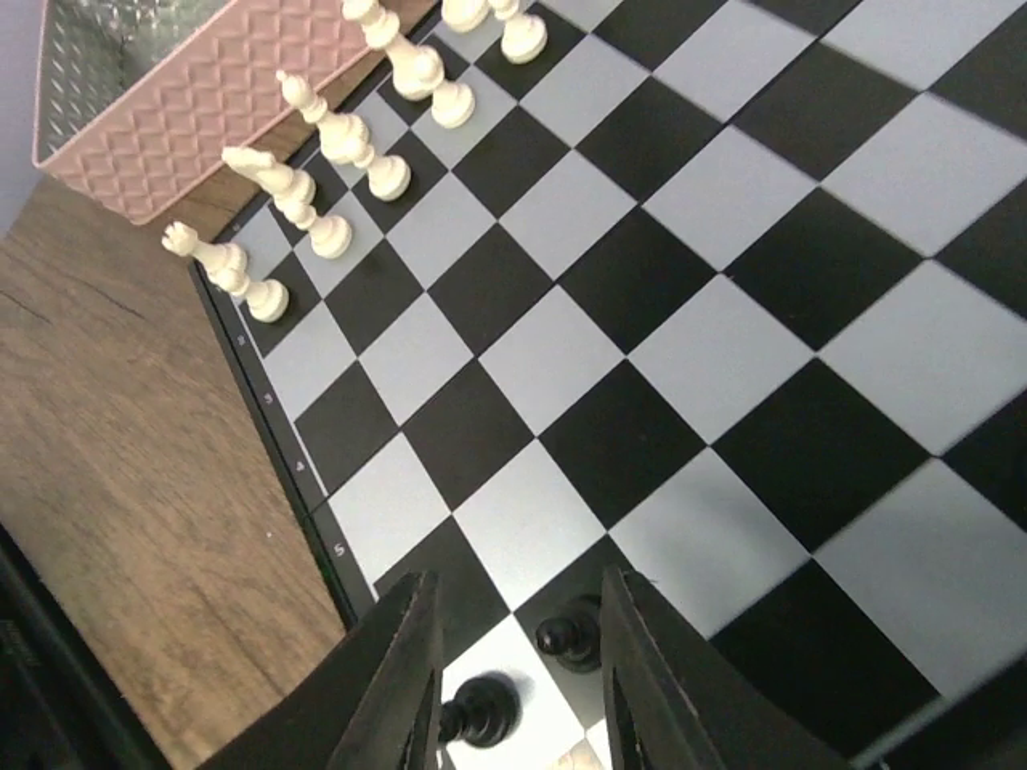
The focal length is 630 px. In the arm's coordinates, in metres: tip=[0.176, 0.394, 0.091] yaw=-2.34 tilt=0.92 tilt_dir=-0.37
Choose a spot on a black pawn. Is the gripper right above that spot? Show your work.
Black pawn: pixel (565, 637)
Where the gripper would land: (632, 620)
Offset right in the image ~ -0.013 m
Offset up in the image ~ -0.003 m
Image right, in the arm's axes = (cos(yaw), sin(yaw)) = (cos(-2.34), sin(-2.34)) = (-0.696, -0.718)
Image up, in the arm's axes = (-sin(yaw), cos(yaw)) = (0.718, -0.696)
Move = offset right * image right + offset up * image up = -0.013 * (-0.696, -0.718) + (-0.003) * (0.718, -0.696) = (0.007, 0.011) m
Goal = tip + move = (0.176, 0.394) + (0.007, 0.011) = (0.183, 0.405) m
Distance to move = sqrt(0.007**2 + 0.011**2) = 0.013 m
Lined up (within 0.02 m)? 0.013 < 0.02, so yes
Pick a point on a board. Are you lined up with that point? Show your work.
Board: pixel (679, 321)
Where the gripper would land: (632, 620)
Offset right in the image ~ 0.018 m
Offset up in the image ~ 0.070 m
Image right, in the arm's axes = (cos(yaw), sin(yaw)) = (cos(-2.34), sin(-2.34)) = (-0.696, -0.718)
Image up, in the arm's axes = (-sin(yaw), cos(yaw)) = (0.718, -0.696)
Move = offset right * image right + offset up * image up = 0.018 * (-0.696, -0.718) + 0.070 * (0.718, -0.696) = (0.038, -0.062) m
Goal = tip + move = (0.176, 0.394) + (0.038, -0.062) = (0.214, 0.332) m
Distance to move = sqrt(0.038**2 + (-0.062)**2) = 0.073 m
Lined up (within 0.02 m)? 0.073 >= 0.02, so no
